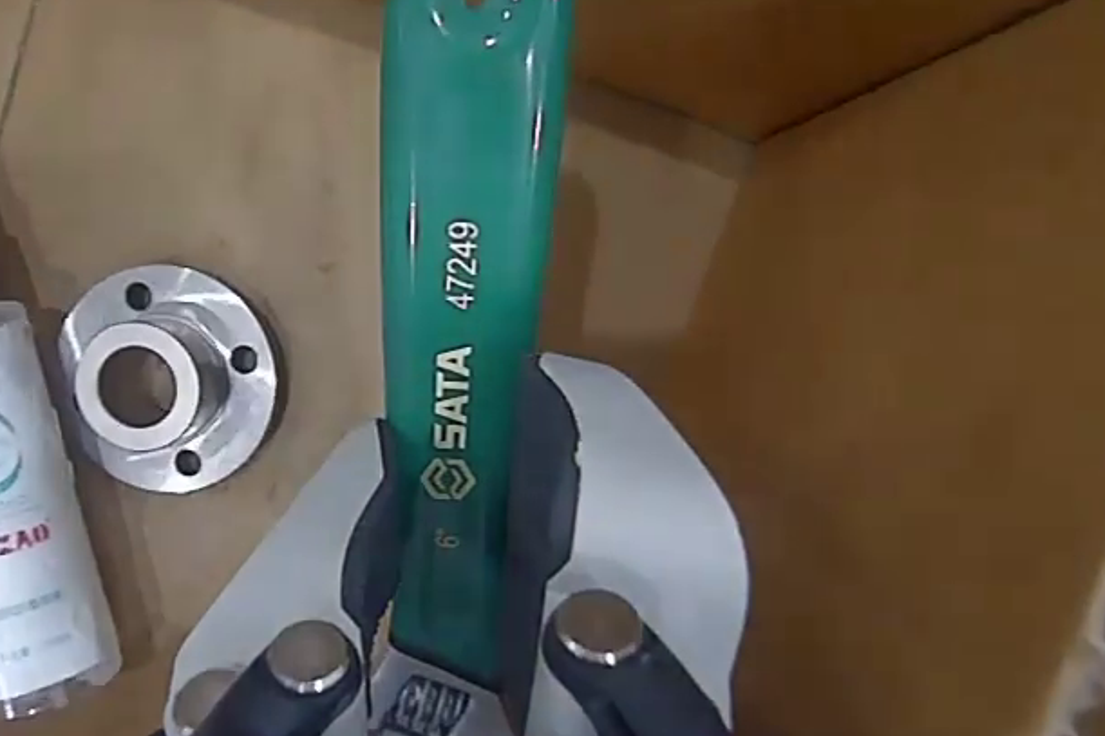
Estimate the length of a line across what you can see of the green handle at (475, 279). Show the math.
True size ≈ 2.0 cm
Endpoints: (383, 272), (540, 284)
Size in the image = √((540 − 383)² + (284 − 272)²) = 157 px
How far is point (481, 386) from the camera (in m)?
0.118
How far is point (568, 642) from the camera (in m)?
0.085
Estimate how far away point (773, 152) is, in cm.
19.6
